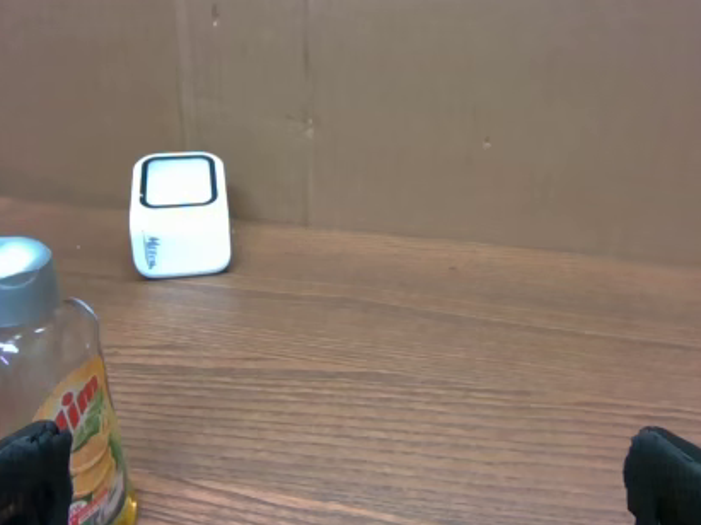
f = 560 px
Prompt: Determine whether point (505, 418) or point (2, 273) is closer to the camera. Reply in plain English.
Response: Between point (505, 418) and point (2, 273), the one more in the foreground is point (2, 273).

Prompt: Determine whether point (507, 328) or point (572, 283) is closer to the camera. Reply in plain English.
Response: Between point (507, 328) and point (572, 283), the one more in the foreground is point (507, 328).

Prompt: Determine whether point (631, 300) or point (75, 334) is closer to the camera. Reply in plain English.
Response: Between point (631, 300) and point (75, 334), the one more in the foreground is point (75, 334).

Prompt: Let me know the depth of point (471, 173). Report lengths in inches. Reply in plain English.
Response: The camera's distance to point (471, 173) comes out to 23 inches.

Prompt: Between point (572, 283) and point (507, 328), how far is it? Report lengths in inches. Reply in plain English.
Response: Point (572, 283) lies at a distance from point (507, 328) of about 5 inches.

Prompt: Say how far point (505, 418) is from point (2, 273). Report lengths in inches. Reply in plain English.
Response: The direct distance between point (505, 418) and point (2, 273) works out to 12 inches.

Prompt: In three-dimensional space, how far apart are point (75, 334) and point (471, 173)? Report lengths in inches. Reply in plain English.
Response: Going straight from point (75, 334) to point (471, 173) covers 18 inches.

